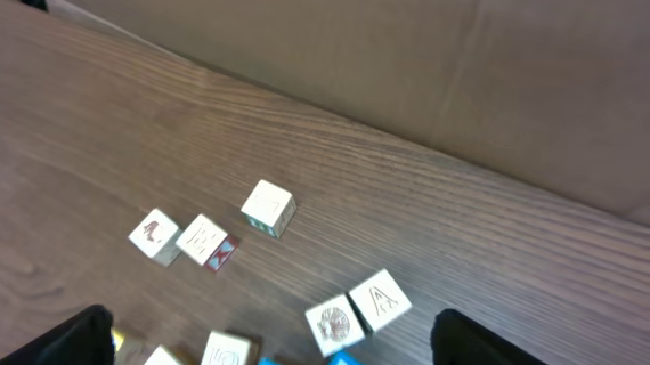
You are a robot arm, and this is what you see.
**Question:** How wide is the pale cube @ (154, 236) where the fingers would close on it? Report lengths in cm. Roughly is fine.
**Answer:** 4

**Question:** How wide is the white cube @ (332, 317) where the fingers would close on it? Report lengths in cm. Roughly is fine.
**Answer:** 3

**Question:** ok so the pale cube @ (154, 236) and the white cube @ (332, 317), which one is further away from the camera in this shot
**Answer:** pale cube

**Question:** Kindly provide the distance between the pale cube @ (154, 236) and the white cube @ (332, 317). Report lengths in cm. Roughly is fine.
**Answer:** 15

